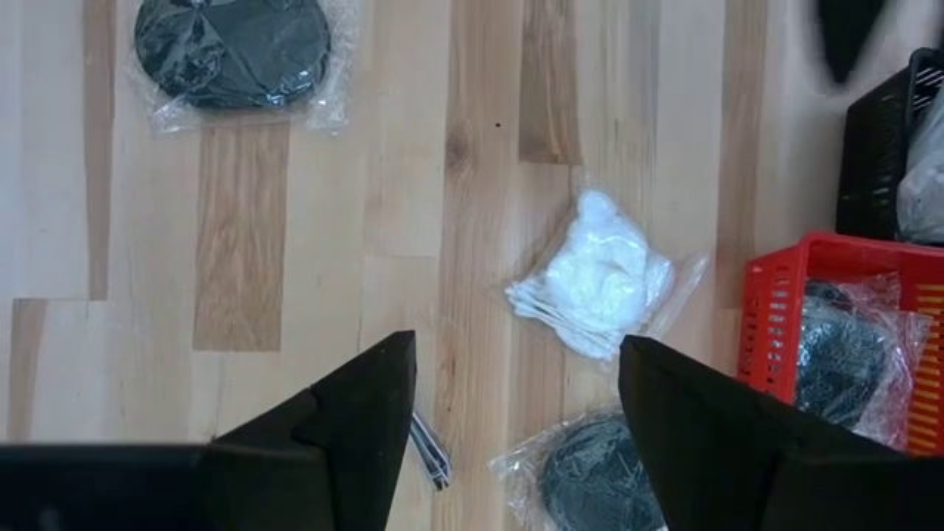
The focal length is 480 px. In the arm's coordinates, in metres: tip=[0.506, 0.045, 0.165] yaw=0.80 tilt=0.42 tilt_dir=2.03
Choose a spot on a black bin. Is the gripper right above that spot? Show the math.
Black bin: pixel (882, 148)
Going straight down, the gripper lands at: (449, 309)
Offset right in the image ≈ 0.252 m
Offset up in the image ≈ 0.094 m
Image right, in the arm's axes = (cos(yaw), sin(yaw)) = (cos(0.80), sin(0.80)) = (0.697, 0.717)
Image up, in the arm's axes = (-sin(yaw), cos(yaw)) = (-0.717, 0.697)
Move = offset right × image right + offset up × image up = 0.252 × (0.697, 0.717) + 0.094 × (-0.717, 0.697) = (0.108, 0.246) m
Target = tip + move = (0.506, 0.045) + (0.108, 0.246) = (0.614, 0.291) m
Length of the move = √(0.108² + 0.246²) = 0.269 m
Lined up (within 0.02 m)? 0.269 ≥ 0.02, so no
